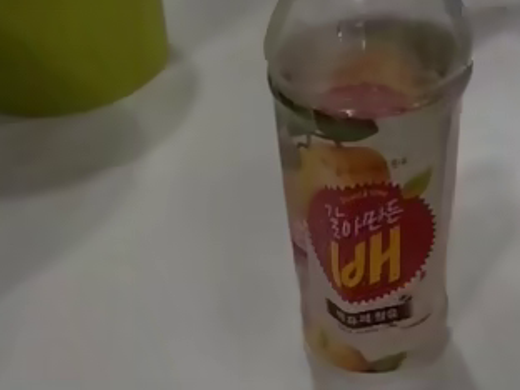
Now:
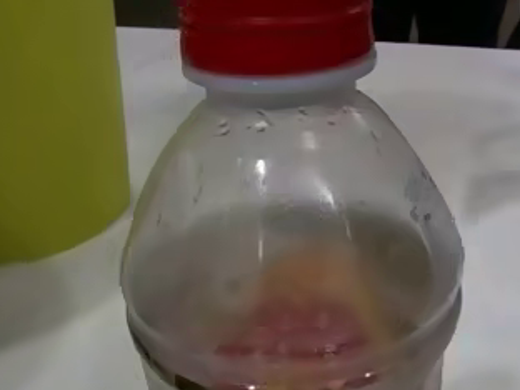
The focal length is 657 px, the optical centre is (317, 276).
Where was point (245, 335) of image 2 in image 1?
[353, 83]
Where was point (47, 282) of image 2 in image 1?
[119, 124]
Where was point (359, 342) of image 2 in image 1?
[415, 84]
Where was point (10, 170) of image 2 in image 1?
[79, 28]
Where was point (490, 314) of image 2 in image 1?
[488, 123]
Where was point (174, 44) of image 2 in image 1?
out of view
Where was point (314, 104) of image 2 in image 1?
out of view
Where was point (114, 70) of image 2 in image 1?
out of view
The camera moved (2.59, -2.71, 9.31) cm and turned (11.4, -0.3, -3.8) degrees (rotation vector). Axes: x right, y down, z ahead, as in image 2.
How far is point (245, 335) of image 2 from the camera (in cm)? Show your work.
Match in image 1: (353, 83)
Lens distortion: small
Without the rotation = (353, 83) rotated by (-11.4, 0.3, 3.8) degrees = (363, 222)
Shift in x = 363 - 245 = 118 px
Pixels from centre = 363 - 317 = 46 px
Depth = (focal length · move right - pixels from centre · move ahead) / shift = (657 · 2.59 - 46 · 9.31) / 118 = (1701.63 - 428.26) / 118 = 1273.37 / 118 = 10.8 cm
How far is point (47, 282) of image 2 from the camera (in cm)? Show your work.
Match in image 1: (119, 124)
Lens distortion: small
Without the rotation = (119, 124) rotated by (-11.4, 0.3, 3.8) degrees = (134, 245)
Shift in x = 134 - 47 = 87 px
Pixels from centre = 134 - 317 = -183 px
Depth = (focal length · move right - pixels from centre · move ahead) / shift = (657 · 2.59 - (-183) · 9.31) / 87 = (1701.63 - (-1703.73)) / 87 = 3405.36 / 87 = 39.1 cm
